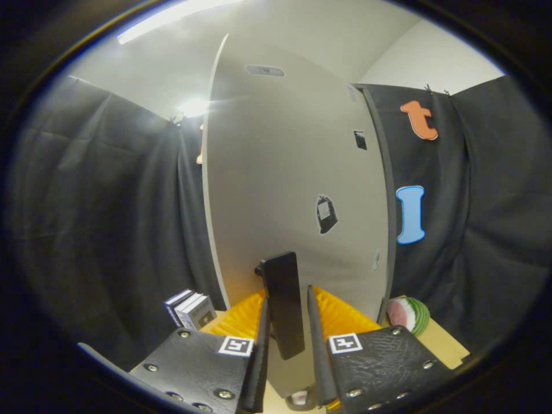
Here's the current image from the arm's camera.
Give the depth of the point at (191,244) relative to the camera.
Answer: 0.866 meters
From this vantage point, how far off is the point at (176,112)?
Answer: 1.000 meters
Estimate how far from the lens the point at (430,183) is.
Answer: 0.654 meters
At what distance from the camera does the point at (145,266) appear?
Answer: 0.634 meters
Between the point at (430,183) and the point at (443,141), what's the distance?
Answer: 0.282 meters
